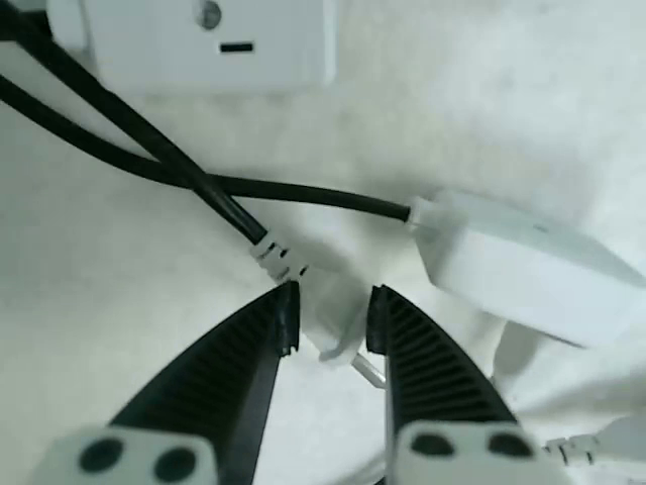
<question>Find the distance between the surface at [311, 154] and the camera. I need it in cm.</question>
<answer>about 11.9 centimetres</answer>
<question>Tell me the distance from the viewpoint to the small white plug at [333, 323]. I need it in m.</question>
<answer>about 0.118 metres</answer>
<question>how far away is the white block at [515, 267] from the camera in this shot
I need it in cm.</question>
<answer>about 10.1 centimetres</answer>
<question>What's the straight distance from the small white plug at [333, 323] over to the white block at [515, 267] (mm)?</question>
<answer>about 45 millimetres</answer>
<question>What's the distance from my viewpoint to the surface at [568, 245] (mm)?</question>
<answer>about 113 millimetres</answer>
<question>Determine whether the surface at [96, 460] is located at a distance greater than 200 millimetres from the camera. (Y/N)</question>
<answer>N</answer>
